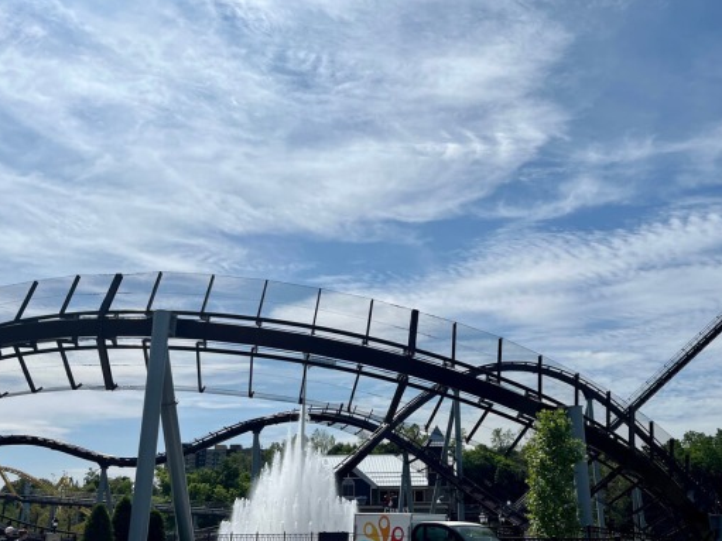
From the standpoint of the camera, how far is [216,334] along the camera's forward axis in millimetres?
28500

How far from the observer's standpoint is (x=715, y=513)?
107 feet

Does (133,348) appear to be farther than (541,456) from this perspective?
Yes

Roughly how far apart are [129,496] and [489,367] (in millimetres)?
14653

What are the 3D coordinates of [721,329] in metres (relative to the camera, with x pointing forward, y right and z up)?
(38.59, 19.02, -3.16)

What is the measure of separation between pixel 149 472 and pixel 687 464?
77.5 feet

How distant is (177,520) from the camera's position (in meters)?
27.6

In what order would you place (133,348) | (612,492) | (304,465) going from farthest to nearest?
(612,492) → (304,465) → (133,348)

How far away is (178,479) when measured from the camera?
27.9 m

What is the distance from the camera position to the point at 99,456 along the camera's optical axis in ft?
191

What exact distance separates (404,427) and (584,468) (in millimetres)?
32235

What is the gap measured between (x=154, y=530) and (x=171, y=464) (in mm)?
2864

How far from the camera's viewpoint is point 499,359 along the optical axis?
1210 inches

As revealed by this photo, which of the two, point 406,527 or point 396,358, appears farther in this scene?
point 396,358

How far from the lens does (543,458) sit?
24754 millimetres

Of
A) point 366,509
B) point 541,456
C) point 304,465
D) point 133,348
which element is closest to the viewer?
point 541,456

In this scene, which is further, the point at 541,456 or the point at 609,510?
the point at 609,510

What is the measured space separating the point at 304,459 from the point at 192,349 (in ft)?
63.6

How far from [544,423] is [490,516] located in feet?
57.5

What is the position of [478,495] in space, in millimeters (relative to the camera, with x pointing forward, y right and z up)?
(40624, 6421, -12295)

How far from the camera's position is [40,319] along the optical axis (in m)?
29.8

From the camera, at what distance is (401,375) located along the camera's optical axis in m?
29.7

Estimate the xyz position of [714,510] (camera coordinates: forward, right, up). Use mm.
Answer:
(32626, 15716, -10706)
